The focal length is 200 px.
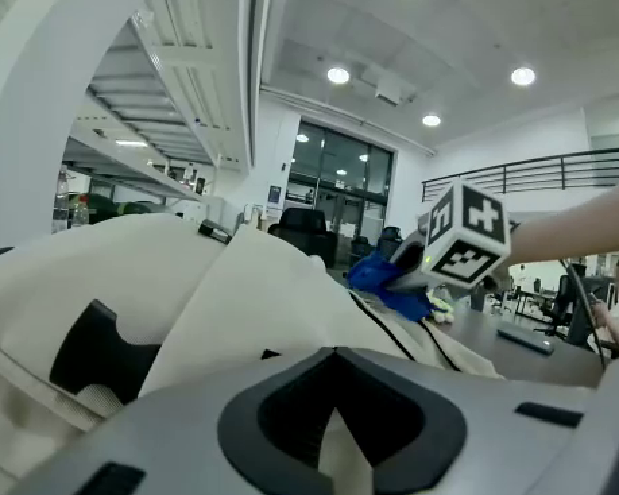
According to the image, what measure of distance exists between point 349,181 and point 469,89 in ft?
14.246

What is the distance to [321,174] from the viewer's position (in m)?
5.862

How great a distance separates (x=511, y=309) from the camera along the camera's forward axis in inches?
143.48

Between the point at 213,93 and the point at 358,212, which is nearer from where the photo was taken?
the point at 213,93

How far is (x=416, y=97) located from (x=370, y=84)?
1501 mm

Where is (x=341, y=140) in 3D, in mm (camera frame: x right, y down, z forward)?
(967, -3367, 5919)

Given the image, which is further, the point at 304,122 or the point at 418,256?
the point at 304,122

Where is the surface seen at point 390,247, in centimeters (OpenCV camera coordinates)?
(92.2, -0.2, 220.6)

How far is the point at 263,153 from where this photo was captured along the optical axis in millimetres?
5205

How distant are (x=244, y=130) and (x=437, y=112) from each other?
5666 mm

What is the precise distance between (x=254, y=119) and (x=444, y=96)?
17.091 feet

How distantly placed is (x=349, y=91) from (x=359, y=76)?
21.43 inches

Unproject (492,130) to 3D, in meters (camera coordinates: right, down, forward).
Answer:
(5.067, -3.381, 3.919)

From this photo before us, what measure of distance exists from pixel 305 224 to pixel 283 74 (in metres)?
5.760

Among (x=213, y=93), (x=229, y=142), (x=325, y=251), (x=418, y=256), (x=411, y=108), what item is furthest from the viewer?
(x=411, y=108)

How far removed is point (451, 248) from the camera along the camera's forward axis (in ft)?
0.512

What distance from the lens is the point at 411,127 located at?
5.495m

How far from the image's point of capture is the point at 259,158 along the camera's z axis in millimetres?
5197

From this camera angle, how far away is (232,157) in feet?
15.378

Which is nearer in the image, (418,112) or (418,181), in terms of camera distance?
(418,112)

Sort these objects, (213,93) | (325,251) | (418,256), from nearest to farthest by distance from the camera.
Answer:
(418,256), (325,251), (213,93)

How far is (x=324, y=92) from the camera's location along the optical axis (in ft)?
16.489

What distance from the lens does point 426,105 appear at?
15.453 feet
